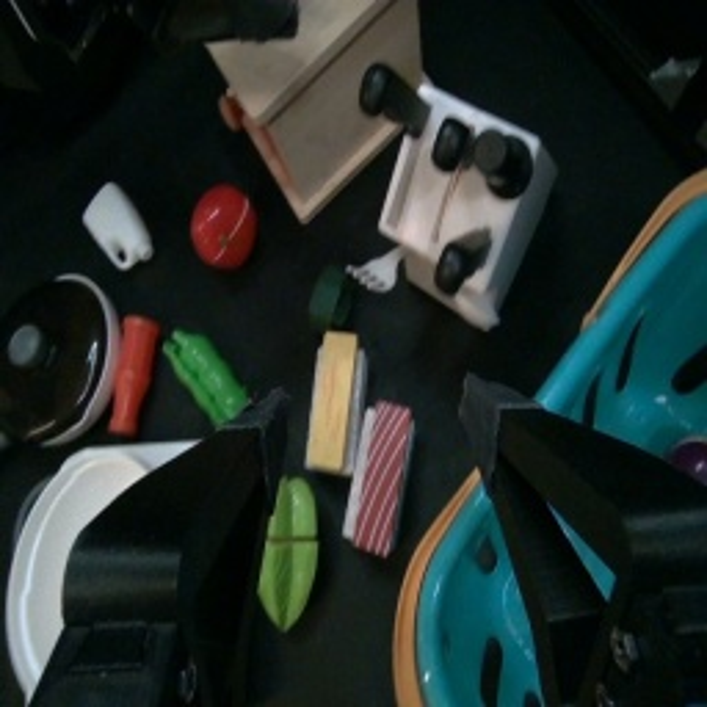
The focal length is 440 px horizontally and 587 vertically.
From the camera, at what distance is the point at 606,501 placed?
76 millimetres

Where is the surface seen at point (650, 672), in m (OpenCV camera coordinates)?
(0.047, 0.037, 0.068)

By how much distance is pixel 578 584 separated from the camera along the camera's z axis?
0.342ft

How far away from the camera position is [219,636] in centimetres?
10.0

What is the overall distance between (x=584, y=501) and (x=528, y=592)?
3.4 cm

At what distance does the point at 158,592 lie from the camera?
0.07m

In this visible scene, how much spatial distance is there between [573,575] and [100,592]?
0.10m

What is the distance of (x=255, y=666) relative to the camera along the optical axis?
0.31m

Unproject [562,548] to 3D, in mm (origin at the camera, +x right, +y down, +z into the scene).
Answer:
(53, 37, 110)

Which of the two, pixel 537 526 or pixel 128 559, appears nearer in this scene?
pixel 128 559

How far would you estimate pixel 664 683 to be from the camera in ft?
0.21

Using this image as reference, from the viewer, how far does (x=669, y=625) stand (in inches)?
2.65

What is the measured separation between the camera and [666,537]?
7.1cm

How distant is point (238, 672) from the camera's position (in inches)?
3.91

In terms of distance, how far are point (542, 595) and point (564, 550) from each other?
12 mm

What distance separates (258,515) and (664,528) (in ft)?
0.30

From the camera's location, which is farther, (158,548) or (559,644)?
(559,644)

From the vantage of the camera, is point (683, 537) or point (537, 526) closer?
point (683, 537)

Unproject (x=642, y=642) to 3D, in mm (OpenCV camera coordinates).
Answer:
(47, 35, 69)

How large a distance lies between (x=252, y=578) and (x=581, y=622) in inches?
3.12

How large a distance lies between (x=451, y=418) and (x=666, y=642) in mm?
255
